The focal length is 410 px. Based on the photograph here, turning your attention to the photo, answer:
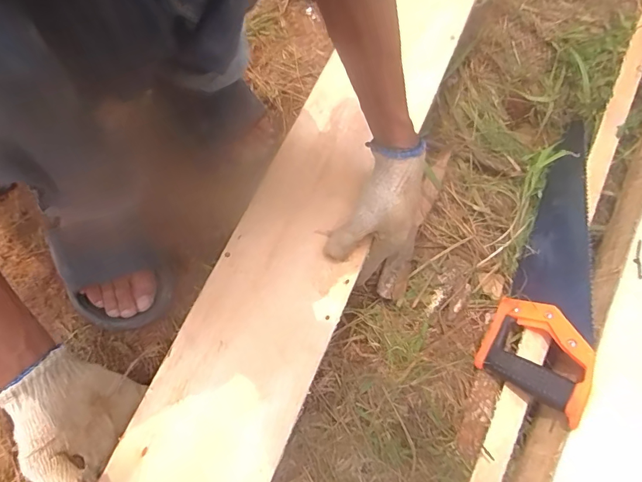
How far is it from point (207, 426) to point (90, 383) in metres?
0.121

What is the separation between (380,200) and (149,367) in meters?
0.322

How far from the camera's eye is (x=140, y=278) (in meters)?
0.484

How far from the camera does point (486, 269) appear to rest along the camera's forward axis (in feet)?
1.818

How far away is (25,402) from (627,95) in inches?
33.75

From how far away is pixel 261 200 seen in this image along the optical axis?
0.489 metres

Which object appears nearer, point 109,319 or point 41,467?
point 41,467

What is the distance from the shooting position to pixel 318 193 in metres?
0.498

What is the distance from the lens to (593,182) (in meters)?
0.578

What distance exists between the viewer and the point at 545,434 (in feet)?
1.478

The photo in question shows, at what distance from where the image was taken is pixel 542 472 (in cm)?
42.2

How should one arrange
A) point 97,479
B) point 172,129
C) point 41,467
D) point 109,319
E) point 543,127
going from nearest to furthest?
1. point 41,467
2. point 97,479
3. point 109,319
4. point 172,129
5. point 543,127

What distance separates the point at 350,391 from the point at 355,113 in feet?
1.125

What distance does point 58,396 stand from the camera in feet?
1.243

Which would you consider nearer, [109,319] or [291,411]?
[291,411]

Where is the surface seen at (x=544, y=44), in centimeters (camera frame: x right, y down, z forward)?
(36.6, -32.2, 67.7)

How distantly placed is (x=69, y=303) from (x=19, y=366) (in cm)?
12.8

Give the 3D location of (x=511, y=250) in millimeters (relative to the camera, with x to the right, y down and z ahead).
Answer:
(252, 13, 547)

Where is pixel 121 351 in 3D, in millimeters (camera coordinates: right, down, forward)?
(-229, 127, 475)

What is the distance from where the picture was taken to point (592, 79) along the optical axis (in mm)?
596

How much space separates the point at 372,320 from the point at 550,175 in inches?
13.83

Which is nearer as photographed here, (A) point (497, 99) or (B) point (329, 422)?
(B) point (329, 422)

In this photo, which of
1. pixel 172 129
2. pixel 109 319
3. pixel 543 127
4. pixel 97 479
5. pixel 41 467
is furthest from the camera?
pixel 543 127
